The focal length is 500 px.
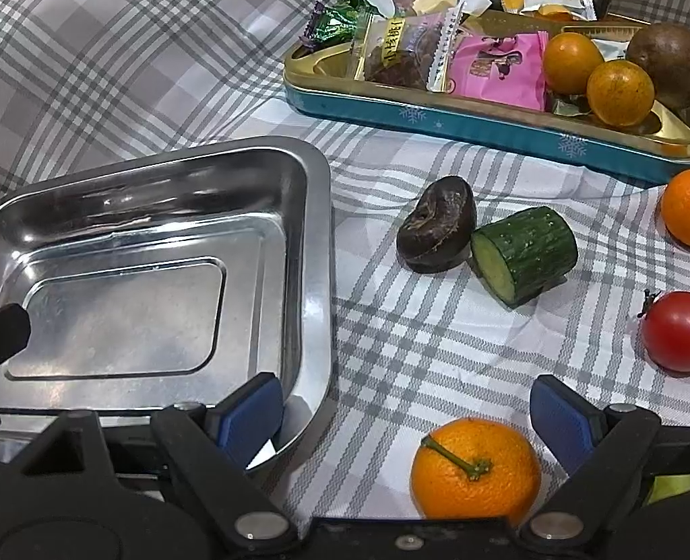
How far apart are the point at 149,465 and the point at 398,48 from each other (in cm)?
27.3

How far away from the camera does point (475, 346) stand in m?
0.202

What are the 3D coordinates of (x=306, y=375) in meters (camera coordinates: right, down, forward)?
(-0.013, 0.032, 0.168)

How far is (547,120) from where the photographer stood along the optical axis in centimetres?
25.1

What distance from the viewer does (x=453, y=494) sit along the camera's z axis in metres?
0.140

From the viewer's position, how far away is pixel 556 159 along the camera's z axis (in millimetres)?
262

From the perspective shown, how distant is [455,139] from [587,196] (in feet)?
0.292

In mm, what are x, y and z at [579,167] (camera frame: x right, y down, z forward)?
(130, -63, 253)

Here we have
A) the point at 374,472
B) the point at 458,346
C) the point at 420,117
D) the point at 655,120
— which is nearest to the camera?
the point at 374,472

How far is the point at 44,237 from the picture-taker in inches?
11.41

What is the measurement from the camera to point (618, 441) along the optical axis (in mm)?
72

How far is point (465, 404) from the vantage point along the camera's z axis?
0.611 ft

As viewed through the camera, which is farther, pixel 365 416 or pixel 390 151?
pixel 390 151

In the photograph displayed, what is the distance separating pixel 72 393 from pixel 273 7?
0.328 meters

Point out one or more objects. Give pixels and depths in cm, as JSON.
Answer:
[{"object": "orange mandarin", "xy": [474, 468], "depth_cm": 13.9}, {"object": "empty steel tray", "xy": [304, 195], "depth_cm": 23.5}]

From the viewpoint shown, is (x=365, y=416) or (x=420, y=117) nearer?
(x=365, y=416)

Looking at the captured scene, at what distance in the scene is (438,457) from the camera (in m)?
0.147

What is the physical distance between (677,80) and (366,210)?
20.7cm
